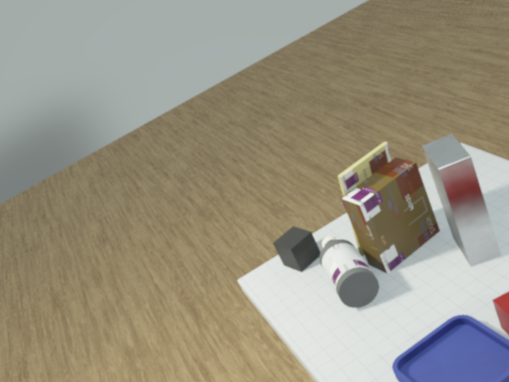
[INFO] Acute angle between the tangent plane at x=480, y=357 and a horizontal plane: 0 degrees
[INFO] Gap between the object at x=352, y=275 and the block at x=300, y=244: 2.9 cm
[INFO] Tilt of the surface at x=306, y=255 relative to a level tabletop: 90 degrees
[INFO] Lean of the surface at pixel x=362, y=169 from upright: 11 degrees
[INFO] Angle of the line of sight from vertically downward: 65 degrees
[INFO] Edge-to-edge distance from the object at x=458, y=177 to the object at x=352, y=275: 14.2 cm
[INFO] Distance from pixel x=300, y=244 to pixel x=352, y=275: 18.5 cm
